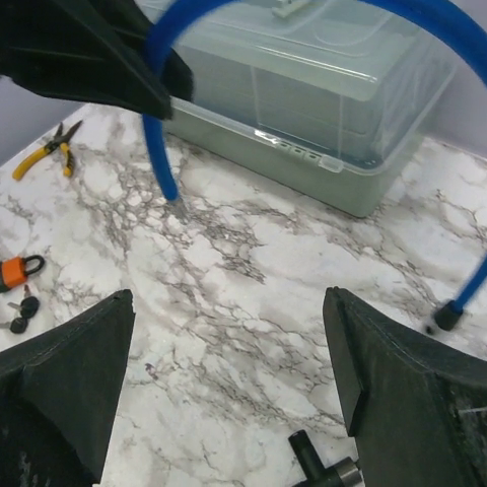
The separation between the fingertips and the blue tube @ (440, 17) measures 13.7cm.
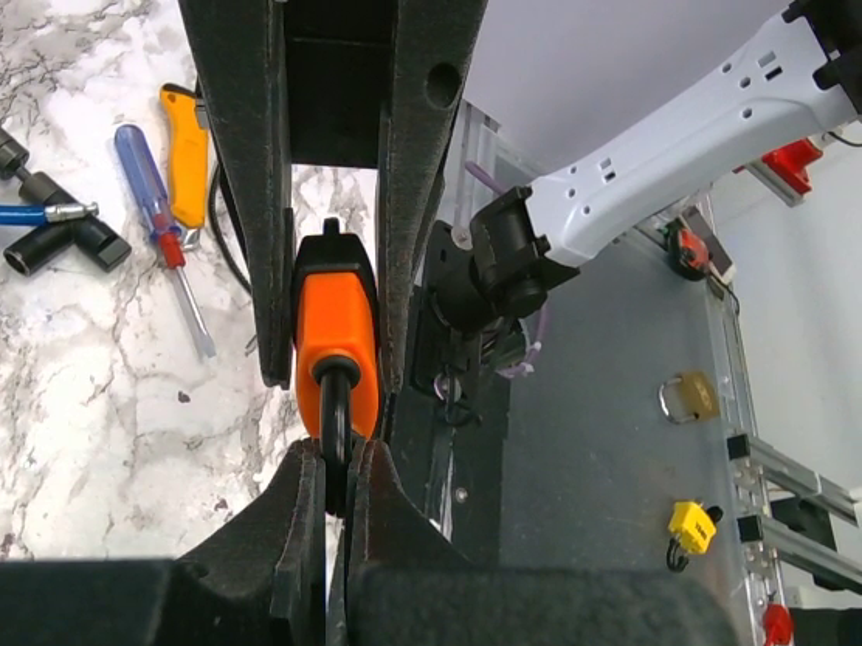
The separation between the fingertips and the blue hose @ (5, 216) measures 34.1cm.
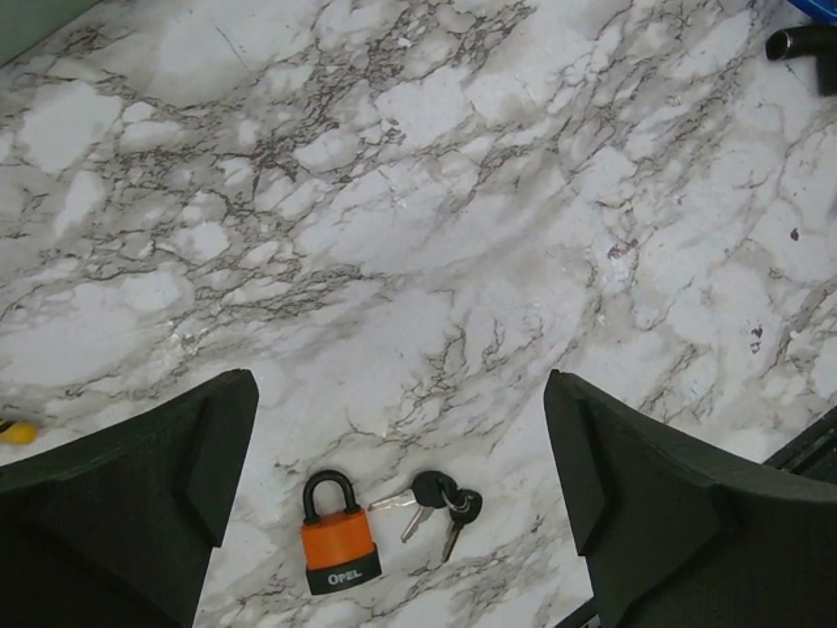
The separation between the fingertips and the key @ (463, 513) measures 22.8cm.
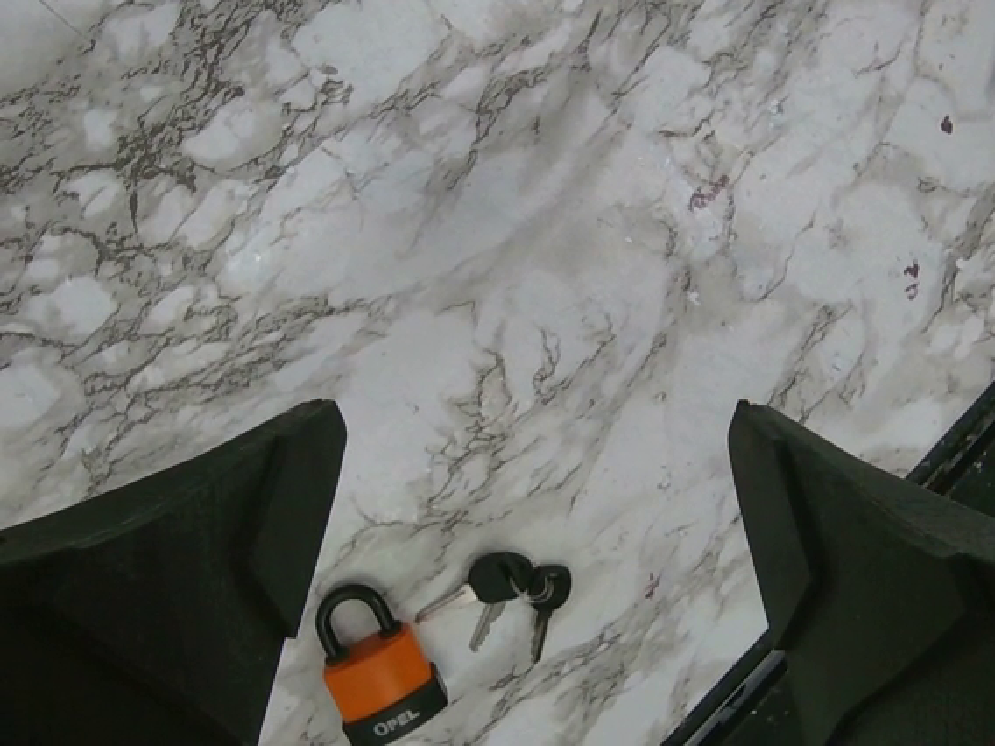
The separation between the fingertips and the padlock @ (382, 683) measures 22.2cm.
